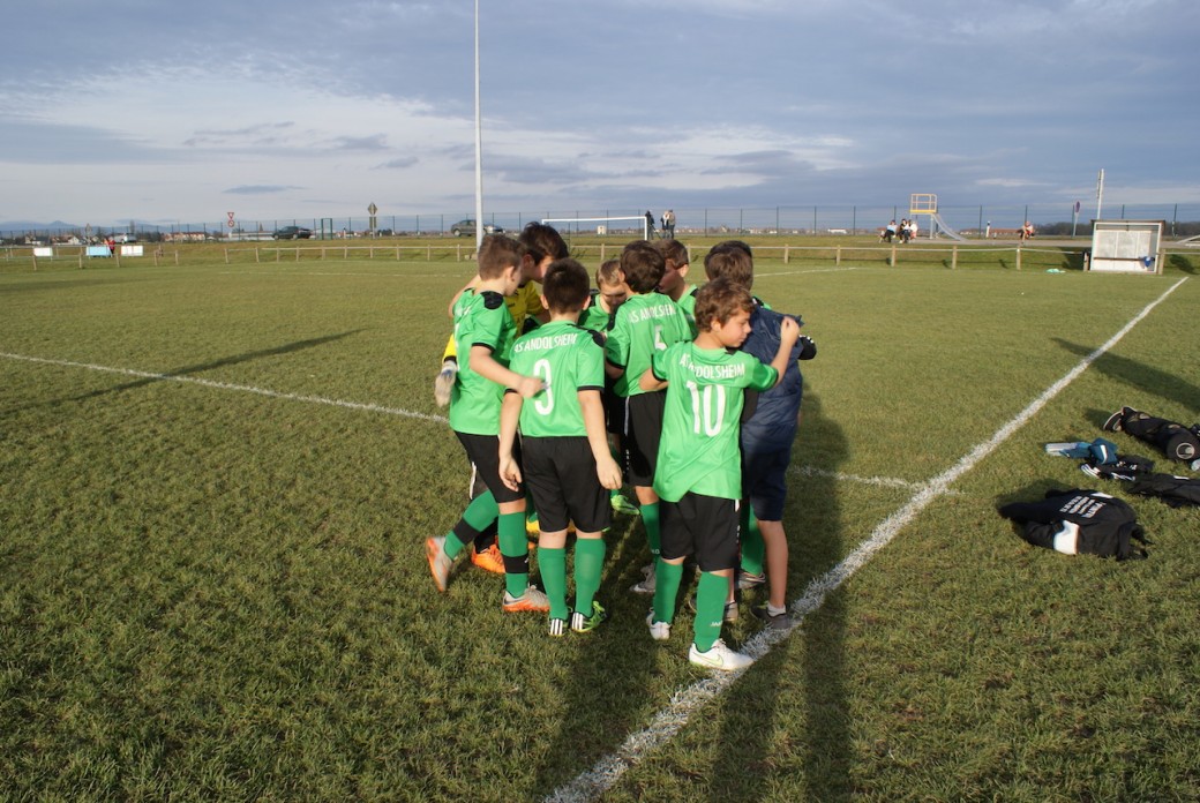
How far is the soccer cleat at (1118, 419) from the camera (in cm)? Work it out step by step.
Edge pixels: (1130, 407), (1108, 431)
Physical size ≈ 27.4 cm
Size in pixels = sqrt((1130 - 1108)^2 + (431 - 407)^2) = 33 px
Focal length ≈ 810 px
Distance = focal length * physical size / size in pixels = 810 * 27.4 / 33 = 672.5 cm
